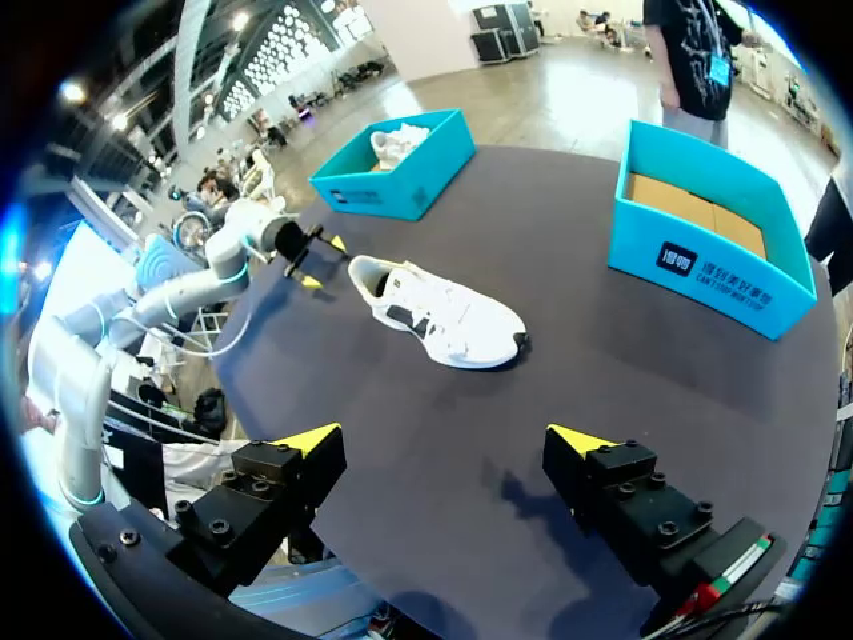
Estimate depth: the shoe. It's 0.379 m away.
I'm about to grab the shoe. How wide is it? About 0.102 m.
